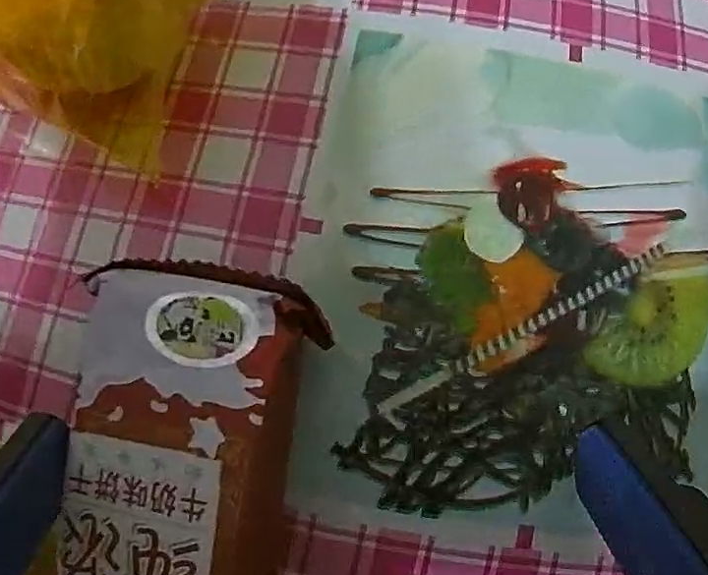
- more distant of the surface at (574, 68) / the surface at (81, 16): surface at (574, 68)
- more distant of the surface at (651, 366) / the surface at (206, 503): surface at (651, 366)
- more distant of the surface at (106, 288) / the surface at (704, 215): surface at (704, 215)
